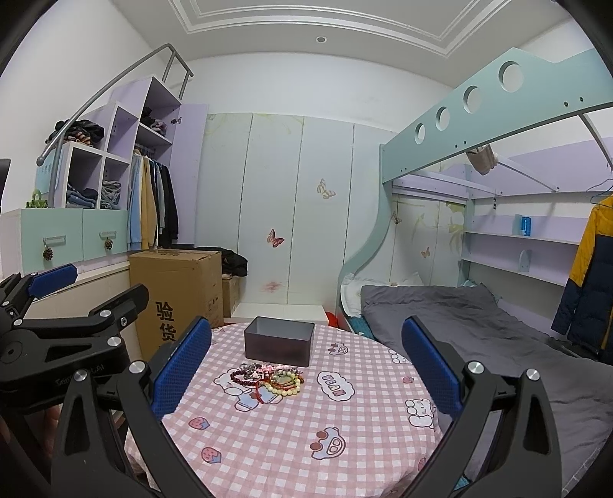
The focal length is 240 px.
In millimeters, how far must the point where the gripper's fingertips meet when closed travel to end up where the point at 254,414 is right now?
292

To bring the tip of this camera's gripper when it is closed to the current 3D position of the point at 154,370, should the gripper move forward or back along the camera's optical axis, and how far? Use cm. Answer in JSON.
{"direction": "back", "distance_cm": 6.6}

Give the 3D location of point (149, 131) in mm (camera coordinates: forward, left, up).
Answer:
(1152, 1009, 769)

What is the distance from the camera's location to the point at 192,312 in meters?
1.002

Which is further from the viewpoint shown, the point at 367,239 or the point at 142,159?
the point at 367,239

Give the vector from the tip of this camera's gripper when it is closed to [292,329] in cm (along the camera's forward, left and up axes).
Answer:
(41.4, 3.2, -15.3)

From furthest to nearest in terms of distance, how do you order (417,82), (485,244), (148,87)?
(417,82)
(485,244)
(148,87)

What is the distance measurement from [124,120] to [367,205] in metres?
1.785

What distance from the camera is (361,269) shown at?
174.8 cm

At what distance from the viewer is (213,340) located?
528 millimetres

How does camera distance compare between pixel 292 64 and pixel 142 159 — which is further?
pixel 292 64

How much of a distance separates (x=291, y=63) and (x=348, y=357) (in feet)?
7.103

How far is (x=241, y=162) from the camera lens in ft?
5.341

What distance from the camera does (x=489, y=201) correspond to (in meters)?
1.492

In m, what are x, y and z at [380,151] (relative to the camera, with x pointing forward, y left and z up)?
(1.662, -0.582, 0.763)

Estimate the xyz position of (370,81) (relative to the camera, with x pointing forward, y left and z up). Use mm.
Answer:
(1644, -574, 1485)

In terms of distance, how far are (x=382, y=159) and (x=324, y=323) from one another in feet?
4.104

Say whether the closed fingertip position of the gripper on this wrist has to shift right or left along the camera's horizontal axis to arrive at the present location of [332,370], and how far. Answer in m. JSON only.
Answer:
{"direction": "right", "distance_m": 0.056}

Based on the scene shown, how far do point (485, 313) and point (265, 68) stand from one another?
2.480 m

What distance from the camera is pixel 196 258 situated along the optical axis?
1019 mm

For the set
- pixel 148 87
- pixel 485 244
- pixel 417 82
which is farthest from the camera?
pixel 417 82

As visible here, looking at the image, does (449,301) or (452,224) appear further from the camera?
(452,224)

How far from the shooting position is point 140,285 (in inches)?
4.93

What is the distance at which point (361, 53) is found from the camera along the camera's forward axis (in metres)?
1.531

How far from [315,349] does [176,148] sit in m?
1.706

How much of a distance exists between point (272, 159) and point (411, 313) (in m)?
1.404

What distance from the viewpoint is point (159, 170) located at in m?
1.291
